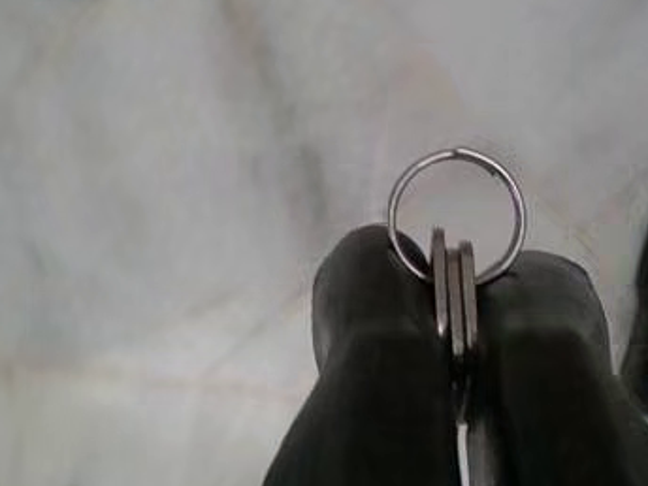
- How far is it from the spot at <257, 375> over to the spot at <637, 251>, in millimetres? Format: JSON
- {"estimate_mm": 342}
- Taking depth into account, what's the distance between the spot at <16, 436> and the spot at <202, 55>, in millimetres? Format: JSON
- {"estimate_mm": 408}
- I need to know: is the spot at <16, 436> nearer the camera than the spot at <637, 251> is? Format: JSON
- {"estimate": false}
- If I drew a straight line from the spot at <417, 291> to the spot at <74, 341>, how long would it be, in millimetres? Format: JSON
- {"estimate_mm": 684}
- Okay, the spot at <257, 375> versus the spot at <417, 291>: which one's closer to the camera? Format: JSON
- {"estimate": "spot at <417, 291>"}
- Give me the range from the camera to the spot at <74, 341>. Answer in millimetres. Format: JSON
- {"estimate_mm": 719}
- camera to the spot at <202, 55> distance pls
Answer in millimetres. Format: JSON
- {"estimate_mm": 654}
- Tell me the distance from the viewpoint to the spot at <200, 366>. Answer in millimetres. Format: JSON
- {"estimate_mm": 689}
